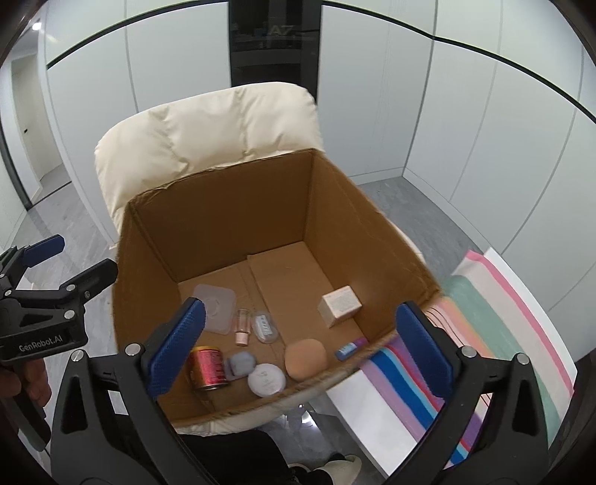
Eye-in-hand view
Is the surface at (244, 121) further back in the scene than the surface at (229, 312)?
yes

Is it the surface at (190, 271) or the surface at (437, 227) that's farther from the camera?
the surface at (437, 227)

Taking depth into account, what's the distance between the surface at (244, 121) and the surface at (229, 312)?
39.3 cm

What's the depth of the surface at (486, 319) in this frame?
31.6 cm

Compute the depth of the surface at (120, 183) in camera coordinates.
32.9 cm

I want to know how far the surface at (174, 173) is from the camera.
41.6 cm

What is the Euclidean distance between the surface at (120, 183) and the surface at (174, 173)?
12.0 cm

